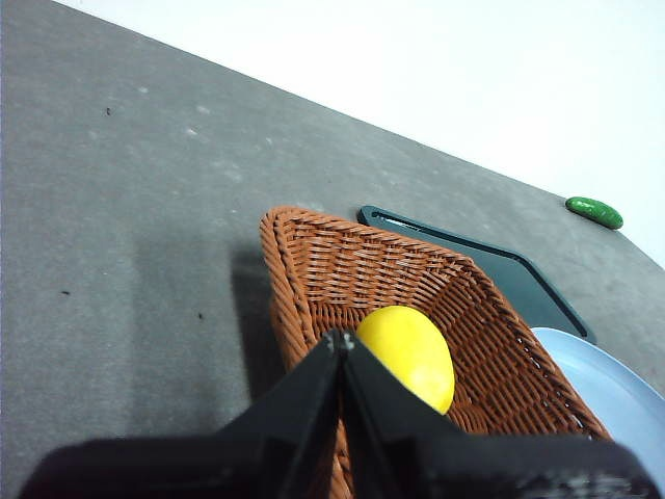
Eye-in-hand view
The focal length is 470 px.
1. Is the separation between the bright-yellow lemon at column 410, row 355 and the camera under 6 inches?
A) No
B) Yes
A
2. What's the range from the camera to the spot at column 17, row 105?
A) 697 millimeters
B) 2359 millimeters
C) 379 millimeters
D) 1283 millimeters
C
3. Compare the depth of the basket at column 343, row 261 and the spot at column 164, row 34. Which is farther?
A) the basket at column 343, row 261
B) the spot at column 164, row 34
B
